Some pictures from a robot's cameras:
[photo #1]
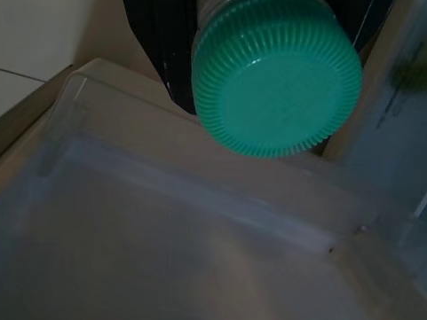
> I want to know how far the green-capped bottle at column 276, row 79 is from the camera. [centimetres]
about 6.4 cm
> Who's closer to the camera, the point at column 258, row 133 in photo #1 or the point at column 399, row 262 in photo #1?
the point at column 258, row 133 in photo #1
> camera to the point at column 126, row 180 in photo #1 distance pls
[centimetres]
about 38.6 cm
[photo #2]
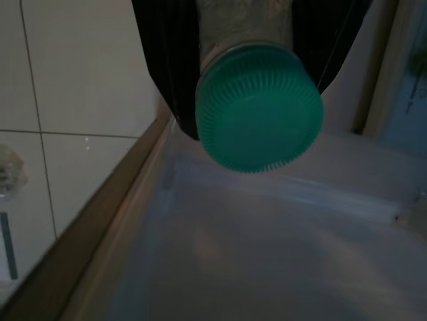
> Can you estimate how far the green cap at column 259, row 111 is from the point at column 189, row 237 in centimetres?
about 21.9 cm
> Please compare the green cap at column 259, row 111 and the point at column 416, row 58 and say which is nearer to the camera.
the green cap at column 259, row 111
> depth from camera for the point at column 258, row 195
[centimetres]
about 37.3 cm
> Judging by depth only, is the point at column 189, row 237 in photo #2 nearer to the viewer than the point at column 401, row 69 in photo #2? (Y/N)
Y
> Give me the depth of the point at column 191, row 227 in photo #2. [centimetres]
about 27.7 cm
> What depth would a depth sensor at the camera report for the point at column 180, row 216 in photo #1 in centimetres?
about 38.5 cm
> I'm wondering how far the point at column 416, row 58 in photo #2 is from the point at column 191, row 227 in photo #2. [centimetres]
about 60.0 cm
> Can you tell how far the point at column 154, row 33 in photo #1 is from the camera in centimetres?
about 7.2 cm
